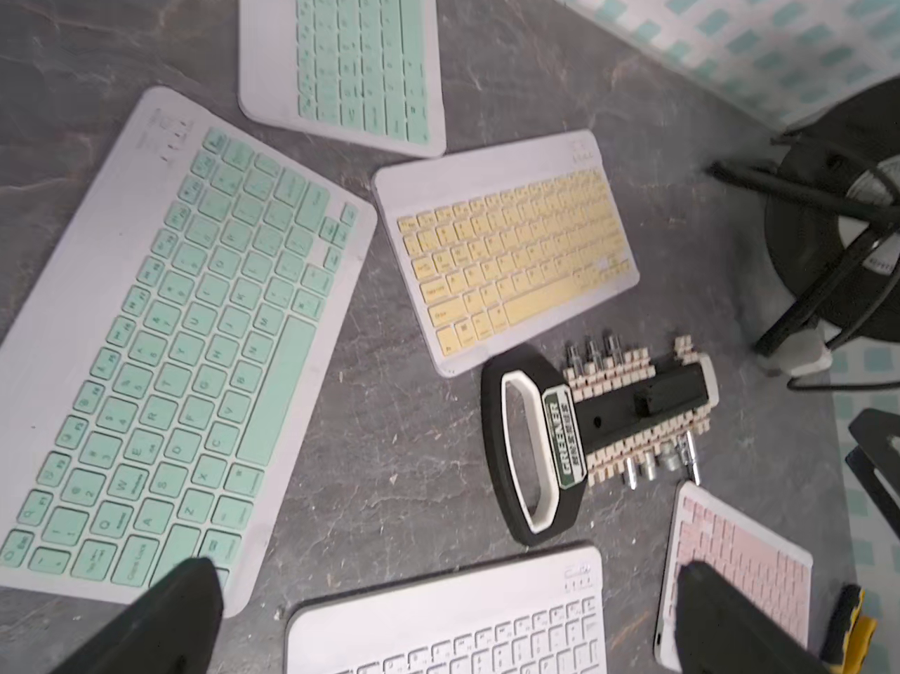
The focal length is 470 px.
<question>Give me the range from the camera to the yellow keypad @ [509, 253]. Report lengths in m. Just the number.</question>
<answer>0.38</answer>
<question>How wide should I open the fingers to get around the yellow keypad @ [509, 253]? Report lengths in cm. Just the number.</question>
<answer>10</answer>
